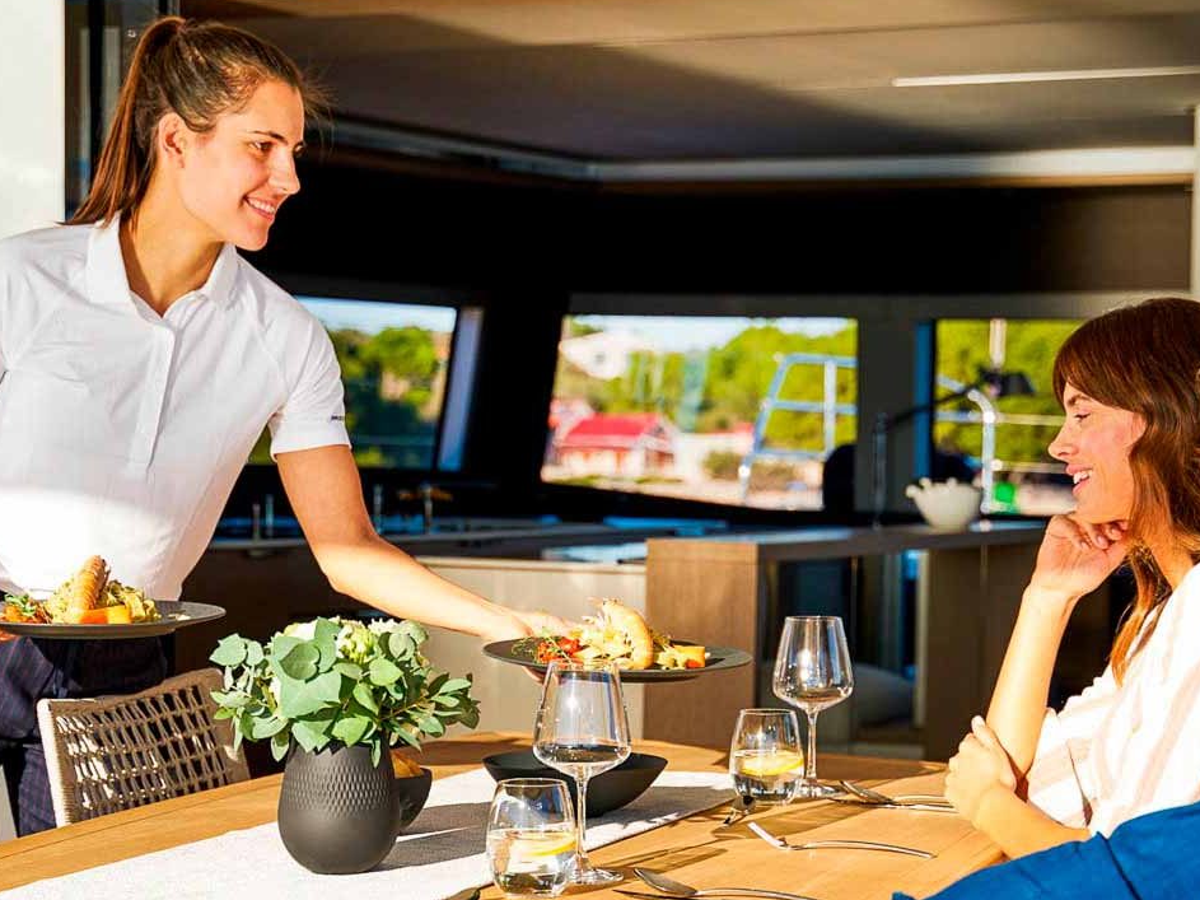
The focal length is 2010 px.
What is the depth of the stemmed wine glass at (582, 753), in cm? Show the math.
Endpoints: (593, 666), (574, 883)
Real span ≈ 21.4 cm
Span in pixels = √((593 - 574)² + (883 - 666)²) = 218 px
Distance = focal length × real span / span in pixels = 2010 × 21.4 / 218 = 197.3 cm
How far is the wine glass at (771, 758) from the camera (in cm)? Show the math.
Endpoints: (766, 708), (766, 805)
Real span ≈ 11.9 cm
Span in pixels = 805 - 708 = 97 px
Distance = focal length × real span / span in pixels = 2010 × 11.9 / 97 = 246.6 cm
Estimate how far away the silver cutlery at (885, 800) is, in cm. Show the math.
Endpoints: (835, 791), (952, 805)
Real span ≈ 15.3 cm
Span in pixels = √((952 - 835)² + (805 - 791)²) = 118 px
Distance = focal length × real span / span in pixels = 2010 × 15.3 / 118 = 260.6 cm
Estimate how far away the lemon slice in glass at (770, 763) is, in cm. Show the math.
Endpoints: (736, 766), (803, 762)
Real span ≈ 8.3 cm
Span in pixels = √((803 - 736)² + (766 - 762)²) = 67 px
Distance = focal length × real span / span in pixels = 2010 × 8.3 / 67 = 249.0 cm
